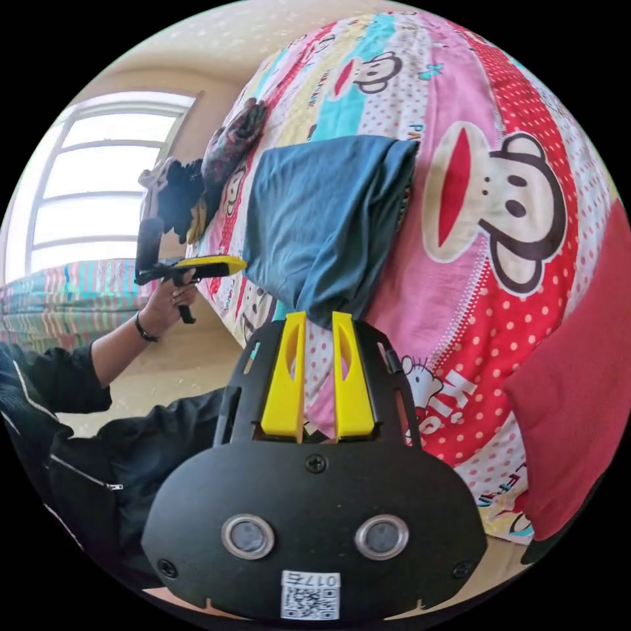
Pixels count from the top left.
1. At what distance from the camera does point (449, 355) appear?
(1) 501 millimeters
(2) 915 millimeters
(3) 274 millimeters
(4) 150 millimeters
4
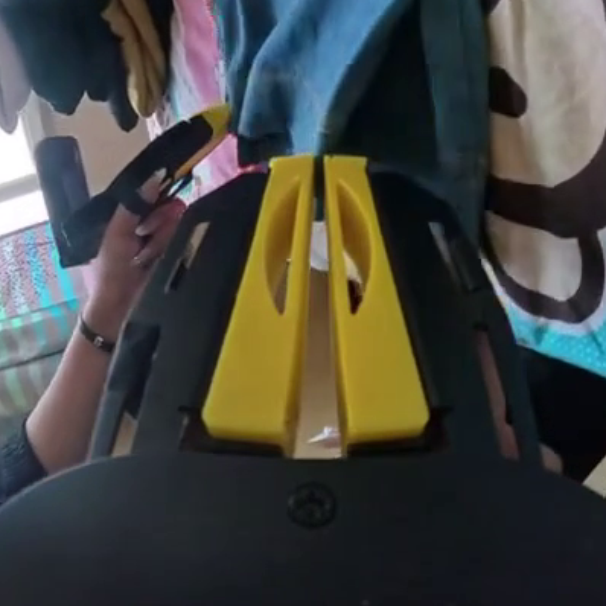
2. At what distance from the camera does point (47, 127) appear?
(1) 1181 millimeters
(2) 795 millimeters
1
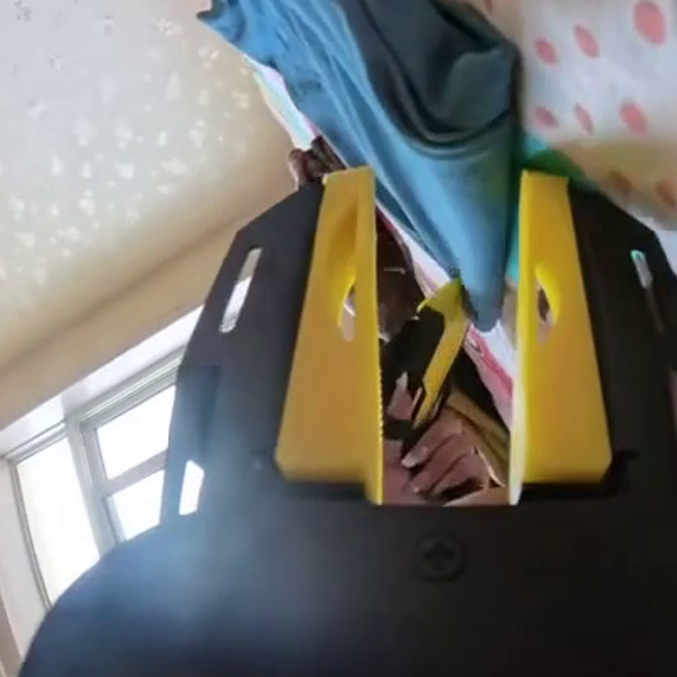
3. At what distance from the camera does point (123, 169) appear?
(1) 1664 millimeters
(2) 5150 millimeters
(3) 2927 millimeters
1
